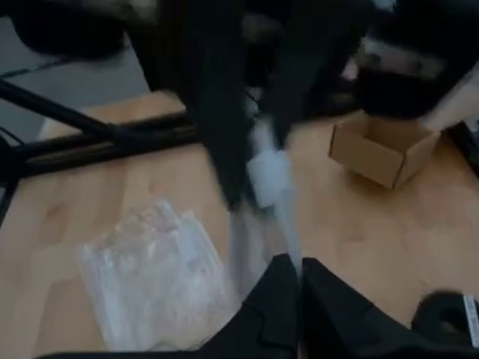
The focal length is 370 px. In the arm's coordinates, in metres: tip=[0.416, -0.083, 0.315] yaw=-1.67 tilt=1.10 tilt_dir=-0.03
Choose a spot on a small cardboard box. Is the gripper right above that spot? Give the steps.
Small cardboard box: at (384, 147)
Where the gripper would land: below the image
Error right in the image ≈ 0.115 m
Error up in the image ≈ 0.303 m
Image right, in the arm's axes = (cos(yaw), sin(yaw)) = (cos(-1.67), sin(-1.67)) = (-0.099, -0.995)
Image up, in the arm's axes = (-sin(yaw), cos(yaw)) = (0.995, -0.099)
Move = error right × image right + error up × image up = 0.115 × (-0.099, -0.995) + 0.303 × (0.995, -0.099) = (0.290, -0.144) m
New position = tip + move = (0.416, -0.083) + (0.290, -0.144) = (0.706, -0.227) m
Distance to move = √(0.290² + (-0.144)²) = 0.324 m
Lined up (within 0.02 m)? 0.324 ≥ 0.02, so no
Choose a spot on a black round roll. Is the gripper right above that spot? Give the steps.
Black round roll: at (440, 322)
Where the gripper would land: below the image
Error right in the image ≈ 0.132 m
Error up in the image ≈ 0.102 m
Image right, in the arm's axes = (cos(yaw), sin(yaw)) = (cos(-1.67), sin(-1.67)) = (-0.099, -0.995)
Image up, in the arm's axes = (-sin(yaw), cos(yaw)) = (0.995, -0.099)
Move = error right × image right + error up × image up = 0.132 × (-0.099, -0.995) + 0.102 × (0.995, -0.099) = (0.088, -0.141) m
New position = tip + move = (0.416, -0.083) + (0.088, -0.141) = (0.504, -0.224) m
Distance to move = √(0.088² + (-0.141)²) = 0.166 m
Lined up (within 0.02 m)? 0.166 ≥ 0.02, so no
